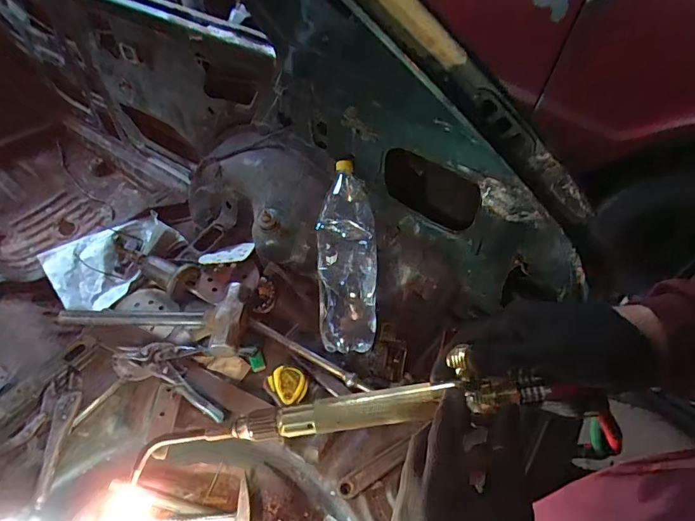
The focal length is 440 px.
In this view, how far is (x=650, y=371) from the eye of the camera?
328mm

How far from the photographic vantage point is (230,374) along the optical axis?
30.27 inches

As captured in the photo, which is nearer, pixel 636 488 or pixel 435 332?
pixel 636 488

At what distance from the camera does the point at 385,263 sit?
0.836m

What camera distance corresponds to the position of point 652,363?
1.071ft

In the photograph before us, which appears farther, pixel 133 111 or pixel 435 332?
pixel 133 111

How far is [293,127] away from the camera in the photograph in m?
0.889

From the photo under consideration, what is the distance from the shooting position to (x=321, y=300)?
0.810m

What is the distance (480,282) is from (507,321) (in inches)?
17.17

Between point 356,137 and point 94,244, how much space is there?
3.120 ft

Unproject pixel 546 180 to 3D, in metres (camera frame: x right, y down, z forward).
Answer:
(0.262, -0.105, 0.573)

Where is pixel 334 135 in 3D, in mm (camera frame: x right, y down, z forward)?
(-24, -232, 807)

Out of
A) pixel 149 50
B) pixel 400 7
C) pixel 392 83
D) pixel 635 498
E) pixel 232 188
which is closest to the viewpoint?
pixel 635 498

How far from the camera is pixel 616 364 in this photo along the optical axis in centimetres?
32.8

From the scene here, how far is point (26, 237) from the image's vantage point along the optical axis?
1556mm

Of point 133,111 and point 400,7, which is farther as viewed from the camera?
point 133,111

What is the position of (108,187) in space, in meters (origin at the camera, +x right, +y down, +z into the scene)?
(-0.944, -0.286, 1.717)

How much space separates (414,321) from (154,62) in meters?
0.959

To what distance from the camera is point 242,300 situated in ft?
2.539

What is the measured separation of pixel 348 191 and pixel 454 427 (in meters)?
0.581

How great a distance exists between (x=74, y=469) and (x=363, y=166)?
2.323ft

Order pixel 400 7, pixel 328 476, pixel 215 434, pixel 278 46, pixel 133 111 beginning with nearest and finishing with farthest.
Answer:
pixel 215 434 → pixel 400 7 → pixel 328 476 → pixel 278 46 → pixel 133 111

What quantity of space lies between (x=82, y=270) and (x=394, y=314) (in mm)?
950
